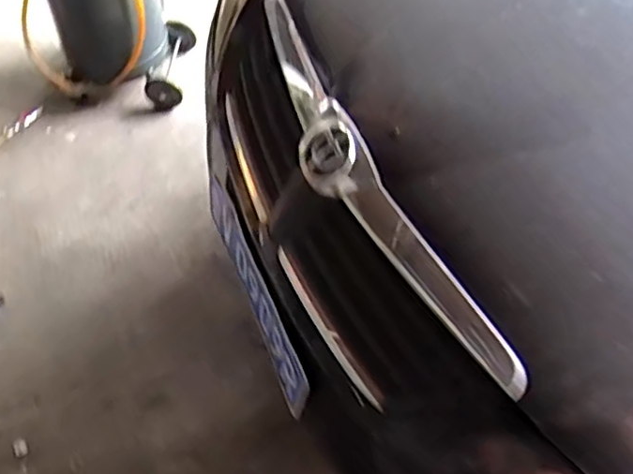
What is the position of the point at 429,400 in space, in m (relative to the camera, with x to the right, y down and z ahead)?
(0.130, 0.192, 0.686)

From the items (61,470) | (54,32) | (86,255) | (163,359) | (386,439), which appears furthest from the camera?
(54,32)

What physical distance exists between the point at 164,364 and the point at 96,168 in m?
0.712

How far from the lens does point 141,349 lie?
1491 millimetres

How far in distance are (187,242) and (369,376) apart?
105.7 cm

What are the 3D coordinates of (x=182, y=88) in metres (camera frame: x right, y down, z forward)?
(-0.472, -0.517, 2.030)

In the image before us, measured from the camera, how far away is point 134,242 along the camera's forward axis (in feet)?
5.508

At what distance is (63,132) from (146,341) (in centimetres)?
79.7

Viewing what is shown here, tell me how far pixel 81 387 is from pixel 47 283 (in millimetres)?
343

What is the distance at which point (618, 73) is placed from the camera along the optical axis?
0.751 m

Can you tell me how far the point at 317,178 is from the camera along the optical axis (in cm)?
76.3

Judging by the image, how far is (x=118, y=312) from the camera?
1547 millimetres

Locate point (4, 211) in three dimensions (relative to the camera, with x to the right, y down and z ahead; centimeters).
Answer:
(-94.6, -7.8, 169.7)

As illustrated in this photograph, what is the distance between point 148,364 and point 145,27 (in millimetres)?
1084

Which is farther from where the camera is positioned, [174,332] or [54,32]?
[54,32]

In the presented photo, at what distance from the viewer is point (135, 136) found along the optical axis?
1.858 meters

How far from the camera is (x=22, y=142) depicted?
6.011 feet

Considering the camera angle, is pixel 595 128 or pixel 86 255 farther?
pixel 86 255

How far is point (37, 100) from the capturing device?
6.455 feet

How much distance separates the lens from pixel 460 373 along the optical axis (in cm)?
65.2

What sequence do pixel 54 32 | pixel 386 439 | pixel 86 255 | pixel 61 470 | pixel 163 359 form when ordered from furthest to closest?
pixel 54 32
pixel 86 255
pixel 163 359
pixel 61 470
pixel 386 439

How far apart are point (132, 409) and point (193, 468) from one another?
0.215 meters

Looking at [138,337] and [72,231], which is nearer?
[138,337]
